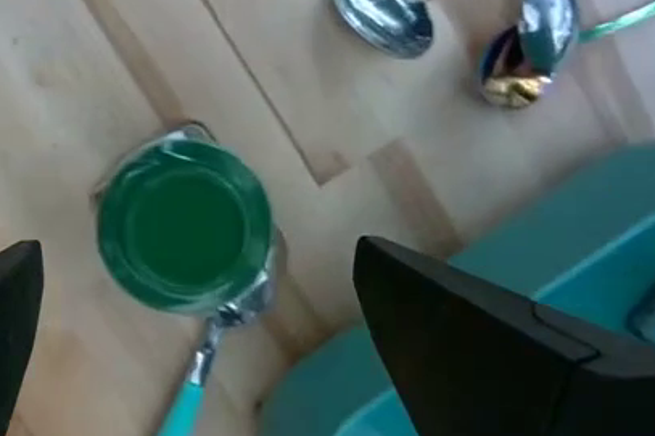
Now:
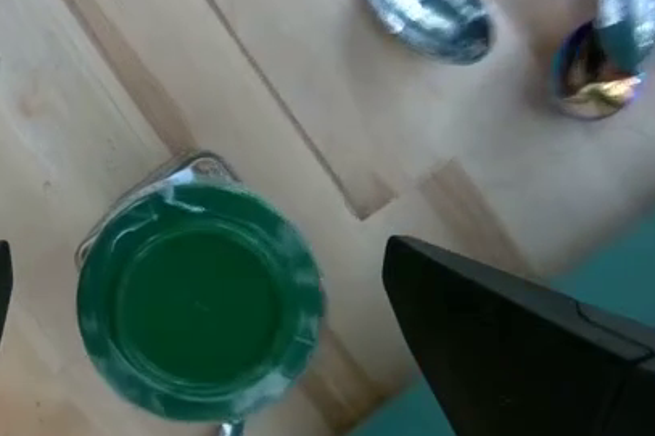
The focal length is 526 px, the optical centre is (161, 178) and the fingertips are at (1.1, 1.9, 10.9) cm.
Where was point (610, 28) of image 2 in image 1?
[532, 33]
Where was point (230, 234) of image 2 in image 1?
[214, 179]
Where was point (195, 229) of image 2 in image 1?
[187, 172]
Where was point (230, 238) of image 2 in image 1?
[212, 178]
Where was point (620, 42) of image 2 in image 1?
[538, 45]
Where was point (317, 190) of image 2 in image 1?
[283, 157]
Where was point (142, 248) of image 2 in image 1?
[148, 184]
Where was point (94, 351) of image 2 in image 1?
[111, 261]
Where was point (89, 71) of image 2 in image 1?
[95, 50]
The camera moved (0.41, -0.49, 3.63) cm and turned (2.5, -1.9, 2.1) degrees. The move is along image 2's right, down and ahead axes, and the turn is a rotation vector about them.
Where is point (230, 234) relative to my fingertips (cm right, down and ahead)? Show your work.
In image 1: (214, 179)
Lens distortion: small
Corrected for the turn = (214, 179) rotated by (-2.5, 1.9, -2.1) degrees = (232, 200)
Shift in y = 200 − 234 = -34 px
Pixels from centre = 200 − 178 = 22 px
Depth = (focal length × move down − pixels from centre × move ahead) / shift = (526 × (-0.49) − 22 × 3.63) / (-34) = (-257.74 − 79.86) / (-34) = -337.6 / (-34) = 9.9 cm
Right of the camera = (x − centre x) × depth / focal length = (230 − 161) × 9.9 / 526 = 1.3 cm
Down from the camera = (y − centre y) × depth / focal length = (234 − 178) × 9.9 / 526 = 1.1 cm
From the fingertips = (right, down, depth) − fingertips = (1.3, 1.1, 9.9) − (1.1, 1.9, 10.9) = (0.2, -0.8, -1.0) cm
Between the fingers? maybe
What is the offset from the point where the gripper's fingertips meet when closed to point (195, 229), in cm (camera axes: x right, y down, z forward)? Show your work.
In image 1: (187, 172)
Lens distortion: small
Corrected for the turn = (187, 172) rotated by (-2.5, 1.9, -2.1) degrees = (205, 194)
Shift in y = 194 − 229 = -35 px
Pixels from centre = 194 − 178 = 16 px
Depth = (focal length × move down − pixels from centre × move ahead) / shift = (526 × (-0.49) − 16 × 3.63) / (-35) = (-257.74 − 58.08) / (-35) = -315.82 / (-35) = 9.0 cm
Right of the camera = (x − centre x) × depth / focal length = (195 − 161) × 9.0 / 526 = 0.6 cm
Down from the camera = (y − centre y) × depth / focal length = (229 − 178) × 9.0 / 526 = 0.9 cm
From the fingertips = (right, down, depth) − fingertips = (0.6, 0.9, 9.0) − (1.1, 1.9, 10.9) = (-0.5, -1.0, -1.9) cm
Between the fingers? maybe
